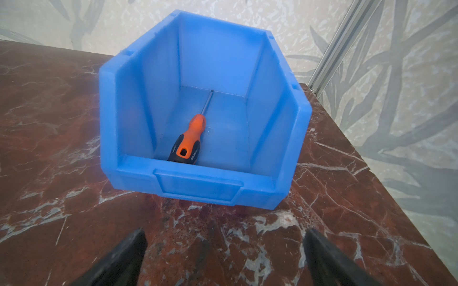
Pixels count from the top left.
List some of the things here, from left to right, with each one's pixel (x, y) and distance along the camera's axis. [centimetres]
1. blue plastic bin: [123, 79]; 11.8 cm
2. orange black screwdriver: [185, 149]; 17.9 cm

